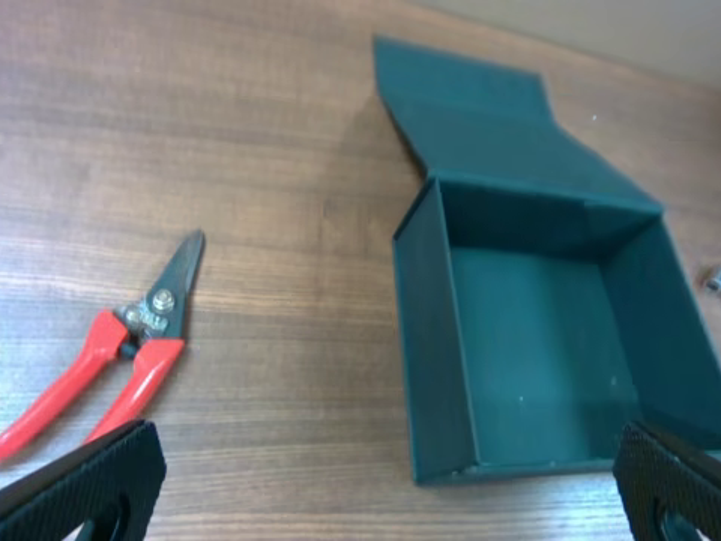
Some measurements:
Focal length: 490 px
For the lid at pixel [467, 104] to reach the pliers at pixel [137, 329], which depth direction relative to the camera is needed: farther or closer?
closer

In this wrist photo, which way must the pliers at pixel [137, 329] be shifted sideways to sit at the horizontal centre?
right

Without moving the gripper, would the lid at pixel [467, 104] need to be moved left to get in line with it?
Yes.

